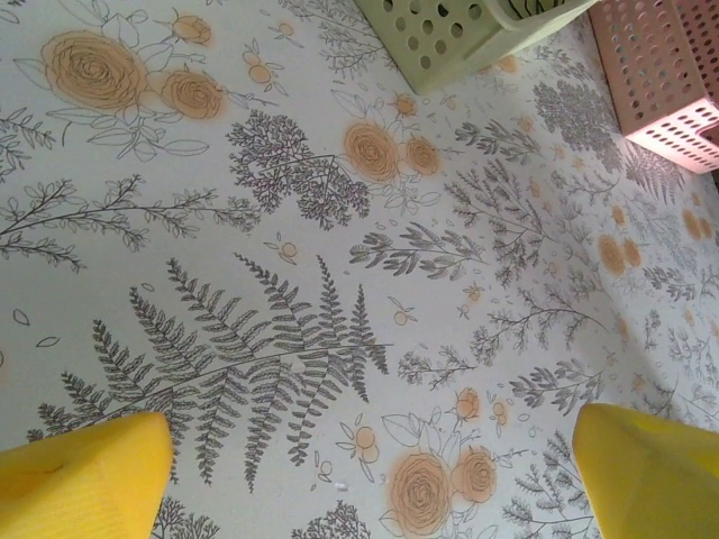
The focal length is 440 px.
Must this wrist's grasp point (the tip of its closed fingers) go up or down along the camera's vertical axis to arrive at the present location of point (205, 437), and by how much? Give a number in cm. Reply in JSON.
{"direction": "down", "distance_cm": 3.3}

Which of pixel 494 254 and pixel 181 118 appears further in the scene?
pixel 494 254

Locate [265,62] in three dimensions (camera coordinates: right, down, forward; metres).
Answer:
(-0.055, -0.117, 0.245)

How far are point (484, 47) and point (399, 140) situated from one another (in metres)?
0.075

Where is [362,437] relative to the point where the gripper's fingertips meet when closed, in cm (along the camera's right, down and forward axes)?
(-0.2, 4.7, 11.9)

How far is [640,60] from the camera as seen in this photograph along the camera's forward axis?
47.3cm

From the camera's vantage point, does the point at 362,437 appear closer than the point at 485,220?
Yes

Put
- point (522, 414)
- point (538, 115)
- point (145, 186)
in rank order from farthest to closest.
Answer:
point (538, 115), point (522, 414), point (145, 186)

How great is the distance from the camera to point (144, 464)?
0.281ft

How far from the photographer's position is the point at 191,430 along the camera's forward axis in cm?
17.3

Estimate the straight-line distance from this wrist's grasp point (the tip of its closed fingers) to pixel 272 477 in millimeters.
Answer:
113

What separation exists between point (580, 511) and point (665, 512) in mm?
260

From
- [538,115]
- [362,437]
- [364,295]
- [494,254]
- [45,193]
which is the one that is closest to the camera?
[45,193]

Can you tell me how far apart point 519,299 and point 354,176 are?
0.479ft

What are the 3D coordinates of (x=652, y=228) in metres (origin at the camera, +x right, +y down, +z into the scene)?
(0.307, -0.044, 0.460)

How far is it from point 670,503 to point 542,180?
337 millimetres

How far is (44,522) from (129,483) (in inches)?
0.80

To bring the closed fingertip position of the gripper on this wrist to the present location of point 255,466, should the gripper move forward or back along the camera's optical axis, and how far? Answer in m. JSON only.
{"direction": "forward", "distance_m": 0.089}

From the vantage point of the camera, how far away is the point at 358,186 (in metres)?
0.256

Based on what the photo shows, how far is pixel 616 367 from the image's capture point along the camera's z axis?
0.348 metres

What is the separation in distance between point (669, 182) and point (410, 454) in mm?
497

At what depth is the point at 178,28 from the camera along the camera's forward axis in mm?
221

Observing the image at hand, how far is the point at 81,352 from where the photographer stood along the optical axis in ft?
0.528

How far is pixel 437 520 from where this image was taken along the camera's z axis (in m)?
0.222

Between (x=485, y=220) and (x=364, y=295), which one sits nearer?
(x=364, y=295)

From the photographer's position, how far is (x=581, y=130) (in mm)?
434

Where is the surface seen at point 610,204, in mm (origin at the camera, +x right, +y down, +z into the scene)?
(241, -64, 424)
